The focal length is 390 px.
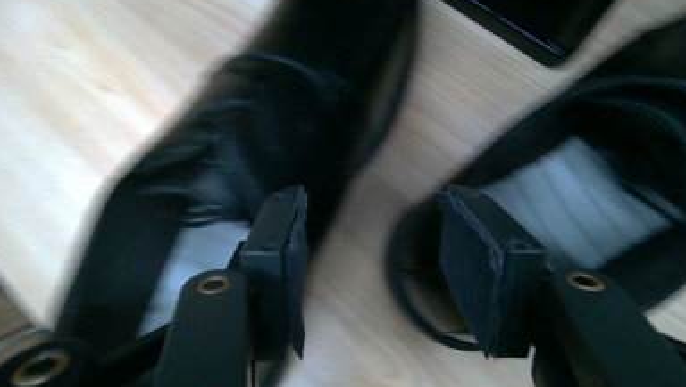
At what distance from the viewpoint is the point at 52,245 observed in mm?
235

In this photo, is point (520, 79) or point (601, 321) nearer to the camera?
point (601, 321)

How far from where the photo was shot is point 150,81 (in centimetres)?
24.9

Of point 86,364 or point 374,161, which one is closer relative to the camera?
point 86,364

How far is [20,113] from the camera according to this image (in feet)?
0.831

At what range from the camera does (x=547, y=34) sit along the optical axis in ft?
0.745

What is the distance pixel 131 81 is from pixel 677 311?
1.122ft

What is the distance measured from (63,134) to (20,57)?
0.068 m

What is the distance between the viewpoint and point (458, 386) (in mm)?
202

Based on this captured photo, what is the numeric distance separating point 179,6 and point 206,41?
35mm

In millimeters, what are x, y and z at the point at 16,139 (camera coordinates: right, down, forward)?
(-212, -35, 250)

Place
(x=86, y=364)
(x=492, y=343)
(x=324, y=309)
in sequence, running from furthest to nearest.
(x=324, y=309)
(x=492, y=343)
(x=86, y=364)

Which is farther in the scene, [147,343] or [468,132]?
[468,132]

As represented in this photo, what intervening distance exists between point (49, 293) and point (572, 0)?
0.357m

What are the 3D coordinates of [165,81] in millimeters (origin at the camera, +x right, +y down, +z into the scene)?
(-115, -73, 249)

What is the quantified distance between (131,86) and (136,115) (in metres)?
0.021

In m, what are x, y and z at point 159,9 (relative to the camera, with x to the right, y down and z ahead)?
(-0.123, -0.124, 0.259)

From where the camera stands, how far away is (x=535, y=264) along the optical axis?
0.232 feet

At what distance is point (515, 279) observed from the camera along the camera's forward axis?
0.072 meters

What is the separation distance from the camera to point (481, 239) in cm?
7.7

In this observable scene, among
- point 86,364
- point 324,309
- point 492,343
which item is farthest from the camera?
point 324,309

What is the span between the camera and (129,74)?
0.252m

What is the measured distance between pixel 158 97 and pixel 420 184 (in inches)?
6.86
